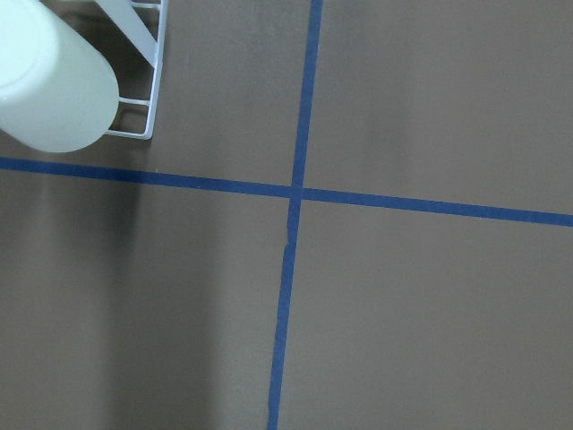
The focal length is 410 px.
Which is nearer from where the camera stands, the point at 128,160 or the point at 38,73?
the point at 38,73

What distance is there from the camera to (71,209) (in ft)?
1.11

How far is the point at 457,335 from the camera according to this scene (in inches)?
13.84

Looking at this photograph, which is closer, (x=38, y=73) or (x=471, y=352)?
(x=38, y=73)

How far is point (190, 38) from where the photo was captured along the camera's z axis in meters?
0.34

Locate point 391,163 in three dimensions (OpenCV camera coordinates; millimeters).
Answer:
(88, -42, 349)

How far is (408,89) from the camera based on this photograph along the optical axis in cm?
34.9

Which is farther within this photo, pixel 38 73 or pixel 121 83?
pixel 121 83

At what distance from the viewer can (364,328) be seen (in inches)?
13.72

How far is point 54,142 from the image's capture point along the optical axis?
24.2cm

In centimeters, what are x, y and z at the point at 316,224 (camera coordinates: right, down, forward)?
(2.4, 0.9, 34.7)

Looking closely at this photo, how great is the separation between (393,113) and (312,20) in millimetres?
103

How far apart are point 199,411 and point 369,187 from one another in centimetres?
23.4

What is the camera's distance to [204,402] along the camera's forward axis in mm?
344

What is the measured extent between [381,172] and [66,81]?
239 mm

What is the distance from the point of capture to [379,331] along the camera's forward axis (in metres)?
0.35

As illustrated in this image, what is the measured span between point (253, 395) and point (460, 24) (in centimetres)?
35.8

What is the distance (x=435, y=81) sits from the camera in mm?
350

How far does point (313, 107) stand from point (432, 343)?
22.3 centimetres

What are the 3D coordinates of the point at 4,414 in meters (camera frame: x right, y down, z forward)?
(-0.232, 0.165, 0.337)

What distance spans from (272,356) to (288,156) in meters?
0.17
